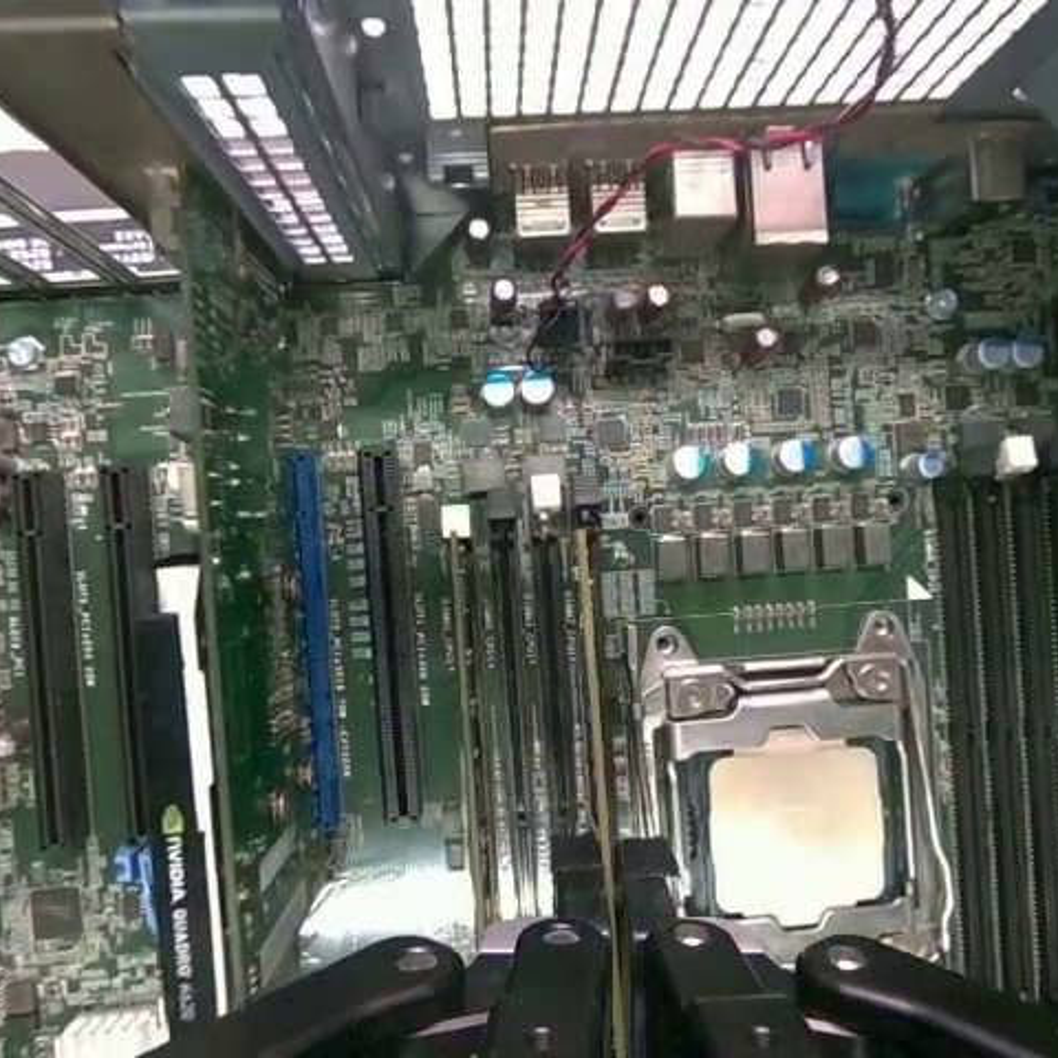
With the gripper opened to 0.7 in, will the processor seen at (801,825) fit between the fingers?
No.

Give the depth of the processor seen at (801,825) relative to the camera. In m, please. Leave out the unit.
0.216

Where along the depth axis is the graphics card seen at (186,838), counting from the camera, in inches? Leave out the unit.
5.7

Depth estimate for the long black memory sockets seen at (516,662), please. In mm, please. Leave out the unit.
218

